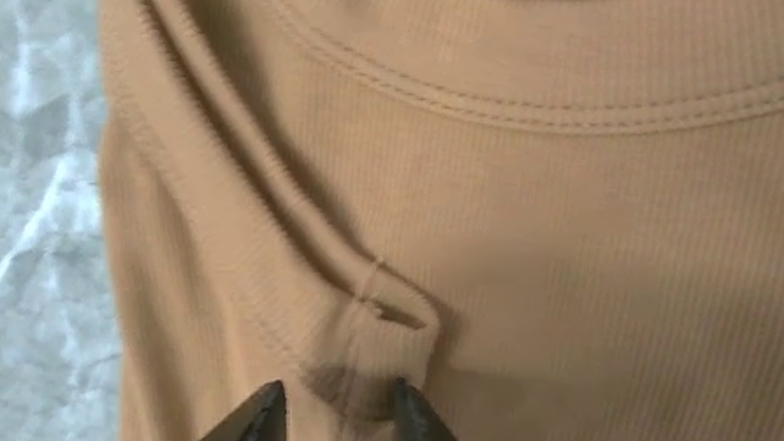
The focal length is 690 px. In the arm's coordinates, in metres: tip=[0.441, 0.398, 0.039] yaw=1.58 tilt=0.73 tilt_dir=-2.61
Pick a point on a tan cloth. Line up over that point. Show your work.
Tan cloth: pixel (556, 160)
Going straight down, the gripper lands at: (347, 392)
Error right in the picture: about 0.041 m
Error up in the picture: about 0.051 m
Picture right, in the arm's axes = (cos(yaw), sin(yaw)) = (cos(1.58), sin(1.58)) = (-0.009, 1.000)
Picture up, in the arm's axes = (-sin(yaw), cos(yaw)) = (-1.000, -0.009)
Move = error right * picture right + error up * picture up = 0.041 * (-0.009, 1.000) + 0.051 * (-1.000, -0.009) = (-0.051, 0.041) m
Target = tip + move = (0.441, 0.398) + (-0.051, 0.041) = (0.390, 0.439) m
Distance to move = sqrt((-0.051)^2 + 0.041^2) = 0.065 m
Lined up before the move (within 0.02 m)? 0.065 >= 0.02, so no
